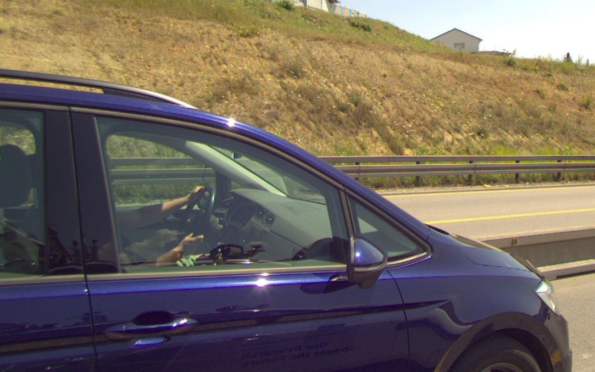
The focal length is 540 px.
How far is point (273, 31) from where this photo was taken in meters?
24.6

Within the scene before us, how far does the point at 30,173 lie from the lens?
159 cm

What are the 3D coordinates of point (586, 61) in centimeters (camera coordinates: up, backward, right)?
(813, -3477, 1976)

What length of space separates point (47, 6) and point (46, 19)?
1.12 meters

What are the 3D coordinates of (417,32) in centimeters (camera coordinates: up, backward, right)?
(1632, -5771, 1326)

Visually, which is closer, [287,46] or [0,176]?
[0,176]

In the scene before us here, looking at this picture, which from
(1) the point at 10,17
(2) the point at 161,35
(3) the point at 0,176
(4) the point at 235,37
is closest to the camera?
(3) the point at 0,176

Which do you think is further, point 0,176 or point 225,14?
point 225,14

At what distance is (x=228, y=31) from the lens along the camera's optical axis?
23268mm

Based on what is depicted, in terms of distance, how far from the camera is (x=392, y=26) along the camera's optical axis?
1923 inches

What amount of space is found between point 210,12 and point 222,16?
523mm

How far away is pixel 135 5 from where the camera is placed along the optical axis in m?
22.7

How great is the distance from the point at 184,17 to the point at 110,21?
10.4ft

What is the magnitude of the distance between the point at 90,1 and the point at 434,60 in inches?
645

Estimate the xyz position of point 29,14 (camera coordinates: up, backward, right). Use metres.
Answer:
(5.99, -20.02, -9.57)

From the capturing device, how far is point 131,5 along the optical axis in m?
22.7

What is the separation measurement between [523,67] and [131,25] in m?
22.2

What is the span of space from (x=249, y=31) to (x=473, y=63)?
13.0 metres

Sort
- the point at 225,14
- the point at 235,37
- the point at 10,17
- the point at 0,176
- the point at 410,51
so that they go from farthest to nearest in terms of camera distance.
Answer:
1. the point at 410,51
2. the point at 225,14
3. the point at 235,37
4. the point at 10,17
5. the point at 0,176

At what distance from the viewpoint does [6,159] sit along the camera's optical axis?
5.23 feet

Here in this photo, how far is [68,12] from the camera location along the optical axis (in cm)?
2084

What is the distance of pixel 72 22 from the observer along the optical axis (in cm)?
2036

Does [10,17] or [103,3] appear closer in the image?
[10,17]
